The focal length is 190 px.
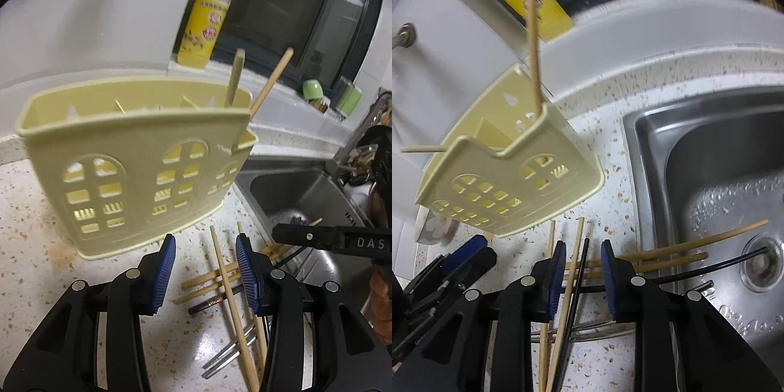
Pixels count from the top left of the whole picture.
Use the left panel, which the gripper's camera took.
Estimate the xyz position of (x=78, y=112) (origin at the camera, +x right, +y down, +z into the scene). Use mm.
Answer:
(-88, -61, 108)

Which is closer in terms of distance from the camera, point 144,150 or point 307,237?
point 144,150

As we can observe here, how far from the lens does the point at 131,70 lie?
0.21 metres

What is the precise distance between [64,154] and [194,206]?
137mm

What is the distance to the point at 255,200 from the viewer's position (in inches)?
10.38

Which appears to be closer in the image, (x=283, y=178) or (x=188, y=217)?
(x=188, y=217)

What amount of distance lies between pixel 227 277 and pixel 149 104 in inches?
6.84

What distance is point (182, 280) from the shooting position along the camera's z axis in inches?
6.77

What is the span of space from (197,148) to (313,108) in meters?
0.51

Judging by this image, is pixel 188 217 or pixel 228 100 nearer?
pixel 228 100

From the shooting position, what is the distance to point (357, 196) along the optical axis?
1.364 feet

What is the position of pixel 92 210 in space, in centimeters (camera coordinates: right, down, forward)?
(-7.6, 1.1, 12.1)

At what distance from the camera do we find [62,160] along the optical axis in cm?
7.5

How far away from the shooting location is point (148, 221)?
0.523 feet

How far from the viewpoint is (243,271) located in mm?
95

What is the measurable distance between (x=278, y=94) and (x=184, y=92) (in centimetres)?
30.4

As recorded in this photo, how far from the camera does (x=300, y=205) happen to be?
1.756 ft
